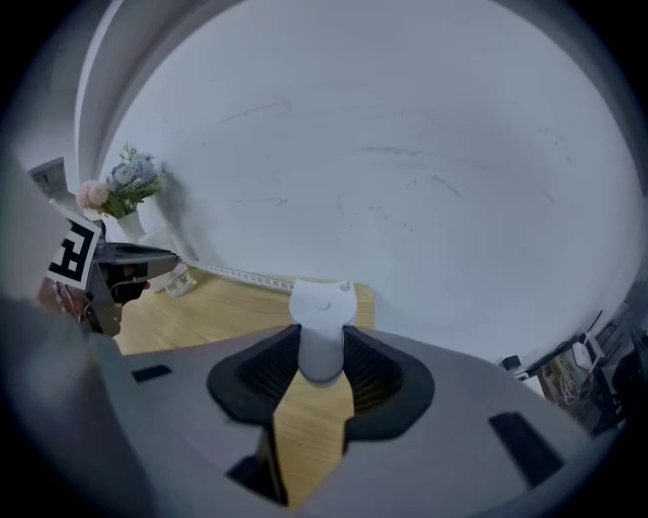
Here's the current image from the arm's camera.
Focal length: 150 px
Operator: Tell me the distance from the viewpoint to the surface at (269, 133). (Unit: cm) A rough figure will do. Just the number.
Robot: 18
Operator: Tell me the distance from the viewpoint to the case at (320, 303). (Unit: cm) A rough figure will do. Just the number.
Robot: 11
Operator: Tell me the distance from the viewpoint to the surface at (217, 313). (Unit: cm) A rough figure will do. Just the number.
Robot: 23
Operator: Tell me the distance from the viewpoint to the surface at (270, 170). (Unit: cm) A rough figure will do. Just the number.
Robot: 21
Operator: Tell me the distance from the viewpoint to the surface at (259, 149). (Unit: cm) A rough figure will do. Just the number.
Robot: 19
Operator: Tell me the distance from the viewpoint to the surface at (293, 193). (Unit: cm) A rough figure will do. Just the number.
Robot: 22
